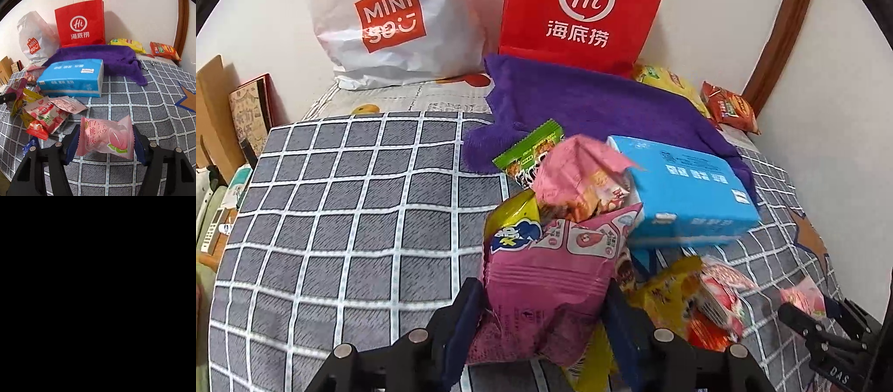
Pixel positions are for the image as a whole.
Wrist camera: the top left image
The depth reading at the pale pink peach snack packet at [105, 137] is 3.7 in.
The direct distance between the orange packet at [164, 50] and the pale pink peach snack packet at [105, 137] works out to 21.0 in.
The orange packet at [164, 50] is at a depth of 14.1 in.
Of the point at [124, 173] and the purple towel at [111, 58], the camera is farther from the purple towel at [111, 58].
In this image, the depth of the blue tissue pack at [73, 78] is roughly 6.8 in.
